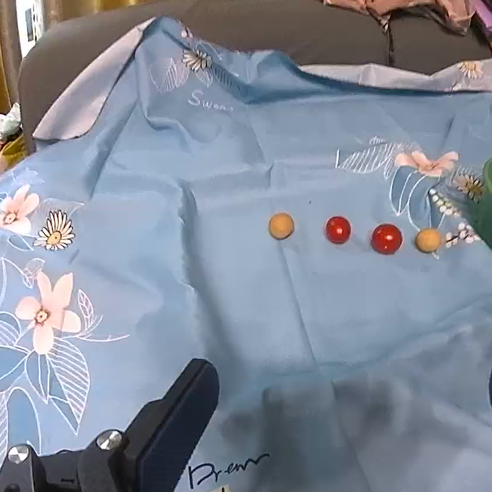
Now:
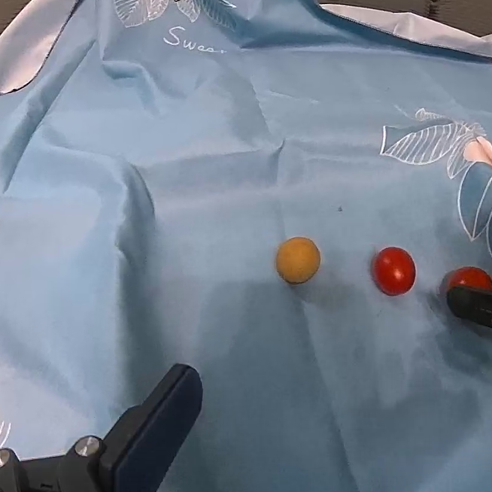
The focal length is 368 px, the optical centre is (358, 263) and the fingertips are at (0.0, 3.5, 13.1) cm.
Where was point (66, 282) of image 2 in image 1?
[145, 242]
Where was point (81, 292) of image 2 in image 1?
[156, 244]
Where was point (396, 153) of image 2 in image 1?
[346, 166]
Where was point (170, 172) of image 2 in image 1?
[204, 184]
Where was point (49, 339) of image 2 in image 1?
[134, 272]
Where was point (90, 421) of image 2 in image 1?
[161, 305]
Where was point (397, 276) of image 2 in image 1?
[338, 231]
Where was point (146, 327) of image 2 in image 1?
[196, 262]
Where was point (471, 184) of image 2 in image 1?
[398, 180]
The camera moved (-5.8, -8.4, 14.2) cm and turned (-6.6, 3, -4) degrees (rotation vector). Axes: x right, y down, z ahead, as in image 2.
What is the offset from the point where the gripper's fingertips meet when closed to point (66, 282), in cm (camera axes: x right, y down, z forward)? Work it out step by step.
In image 1: (145, 242)
Lens distortion: too large to triangulate
Depth by eye ≈ 15.8 cm
Right of the camera ≈ -16.4 cm
Down from the camera ≈ 1.1 cm
From the fingertips = (right, down, depth) - fingertips = (-16.4, 1.1, 15.8) - (0.0, 3.5, 13.1) = (-16.4, -2.4, 2.7) cm
Between the fingers? no
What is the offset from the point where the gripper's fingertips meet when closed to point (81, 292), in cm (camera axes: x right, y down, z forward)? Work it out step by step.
In image 1: (156, 244)
Lens distortion: too large to triangulate
Depth by eye ≈ 15.3 cm
Right of the camera ≈ -14.7 cm
Down from the camera ≈ 1.5 cm
From the fingertips = (right, down, depth) - fingertips = (-14.7, 1.5, 15.3) - (0.0, 3.5, 13.1) = (-14.7, -2.0, 2.2) cm
Between the fingers? no
